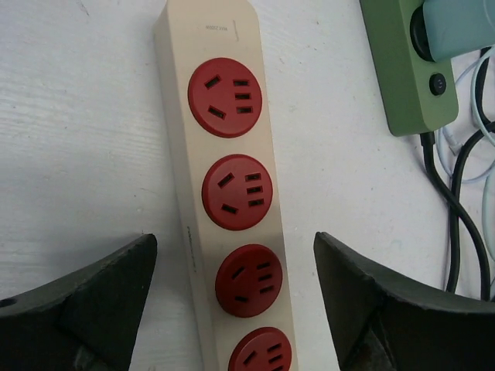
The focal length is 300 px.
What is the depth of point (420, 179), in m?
0.25
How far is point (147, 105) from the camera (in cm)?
15.1
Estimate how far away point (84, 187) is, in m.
0.14
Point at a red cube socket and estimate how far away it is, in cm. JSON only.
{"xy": [250, 276], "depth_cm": 14.7}
